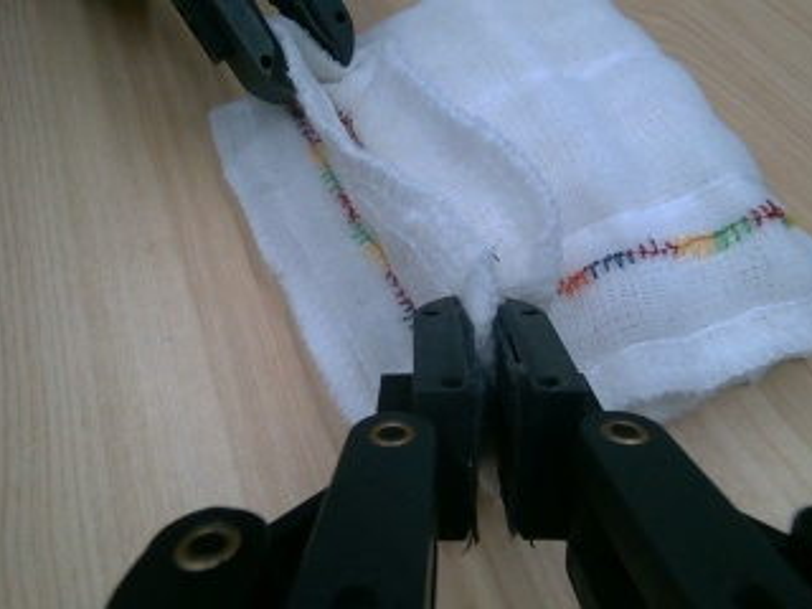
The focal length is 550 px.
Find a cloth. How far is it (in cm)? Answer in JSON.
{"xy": [511, 161], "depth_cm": 11.5}
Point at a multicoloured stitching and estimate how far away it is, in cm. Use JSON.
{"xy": [699, 247], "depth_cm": 12.8}
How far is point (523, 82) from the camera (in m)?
0.14
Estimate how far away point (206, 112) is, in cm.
18.4
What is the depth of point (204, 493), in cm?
12.5
